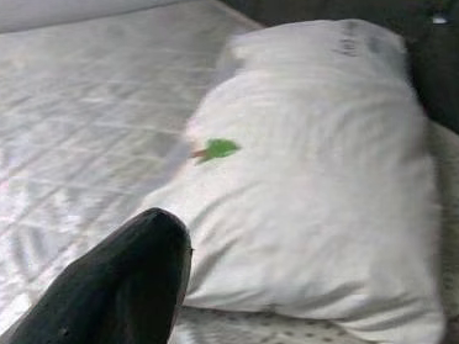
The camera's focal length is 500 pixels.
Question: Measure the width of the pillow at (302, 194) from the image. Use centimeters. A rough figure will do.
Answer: 29

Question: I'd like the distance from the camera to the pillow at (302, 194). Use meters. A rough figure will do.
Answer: 0.49

